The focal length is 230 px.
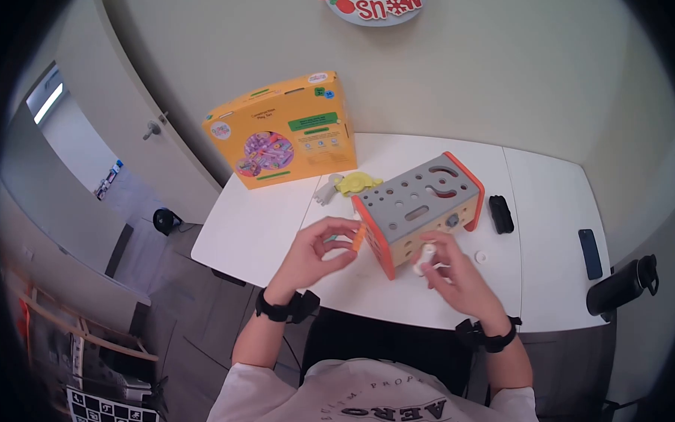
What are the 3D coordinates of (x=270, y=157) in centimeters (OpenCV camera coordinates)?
(-20.4, -16.3, 66.9)

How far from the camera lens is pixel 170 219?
178.8 centimetres

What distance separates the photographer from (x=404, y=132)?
72.9 centimetres

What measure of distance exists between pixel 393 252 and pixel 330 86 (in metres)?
0.392

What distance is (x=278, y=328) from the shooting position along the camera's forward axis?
14.05 inches

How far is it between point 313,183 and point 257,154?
0.666ft

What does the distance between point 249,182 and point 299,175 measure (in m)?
0.182

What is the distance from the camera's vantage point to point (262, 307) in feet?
1.100

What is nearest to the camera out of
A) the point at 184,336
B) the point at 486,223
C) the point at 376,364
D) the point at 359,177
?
the point at 376,364

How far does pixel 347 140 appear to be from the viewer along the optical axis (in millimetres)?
614

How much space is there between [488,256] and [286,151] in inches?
24.28

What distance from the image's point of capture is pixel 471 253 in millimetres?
477

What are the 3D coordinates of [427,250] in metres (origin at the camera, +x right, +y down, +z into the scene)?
(0.126, 0.055, 0.302)

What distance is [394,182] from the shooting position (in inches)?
17.86

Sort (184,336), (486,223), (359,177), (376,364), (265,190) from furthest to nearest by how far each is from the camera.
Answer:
(184,336)
(265,190)
(359,177)
(486,223)
(376,364)

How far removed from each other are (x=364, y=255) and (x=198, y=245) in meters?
0.578

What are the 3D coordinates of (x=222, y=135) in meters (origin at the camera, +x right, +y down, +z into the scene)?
(-0.331, -0.219, 0.578)

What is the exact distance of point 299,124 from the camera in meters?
0.571

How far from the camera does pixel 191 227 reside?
6.137 ft

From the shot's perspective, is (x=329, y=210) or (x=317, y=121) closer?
(x=317, y=121)

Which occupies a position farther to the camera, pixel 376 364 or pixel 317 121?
pixel 317 121

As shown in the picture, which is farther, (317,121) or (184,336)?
(184,336)

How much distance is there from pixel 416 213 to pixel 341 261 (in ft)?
0.563
